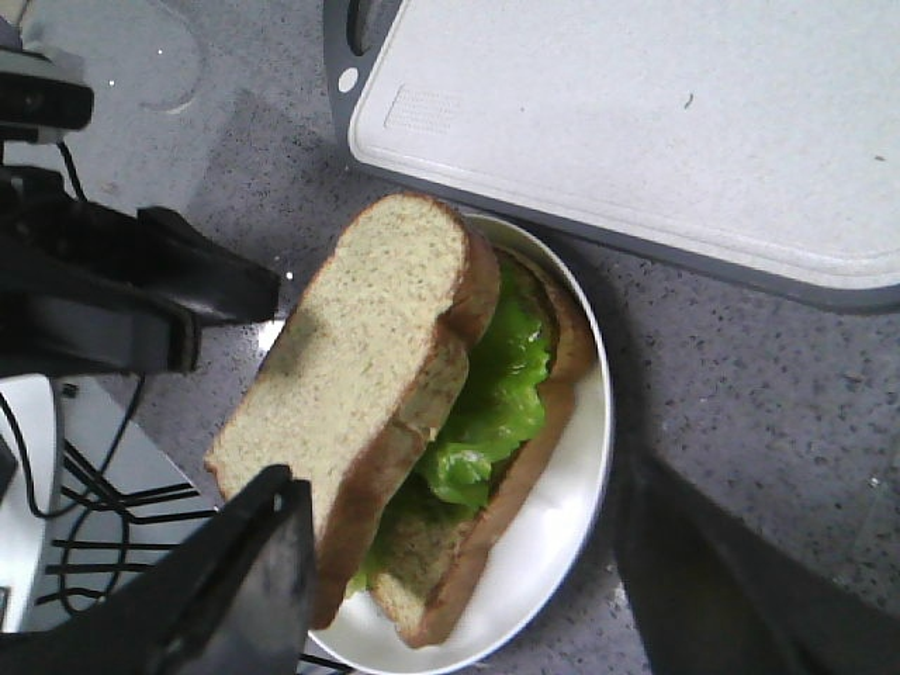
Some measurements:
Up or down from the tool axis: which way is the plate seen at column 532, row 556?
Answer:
It's down in the gripper's frame.
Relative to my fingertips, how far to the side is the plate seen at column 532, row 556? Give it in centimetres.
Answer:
Something like 2.7 centimetres to the right.
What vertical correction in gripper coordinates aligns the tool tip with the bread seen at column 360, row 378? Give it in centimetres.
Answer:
Shift 2.9 centimetres down.
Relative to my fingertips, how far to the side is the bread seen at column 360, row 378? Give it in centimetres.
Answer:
Something like 3.3 centimetres to the left.
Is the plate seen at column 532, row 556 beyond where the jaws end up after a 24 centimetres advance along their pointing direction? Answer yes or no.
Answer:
No
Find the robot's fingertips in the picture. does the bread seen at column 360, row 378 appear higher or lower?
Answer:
The bread seen at column 360, row 378 is higher in the picture.
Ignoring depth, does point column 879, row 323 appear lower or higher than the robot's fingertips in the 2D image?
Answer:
In the 2D image, point column 879, row 323 appears higher than the robot's fingertips.
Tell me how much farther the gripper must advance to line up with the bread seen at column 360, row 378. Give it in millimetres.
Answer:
It's 114 millimetres.
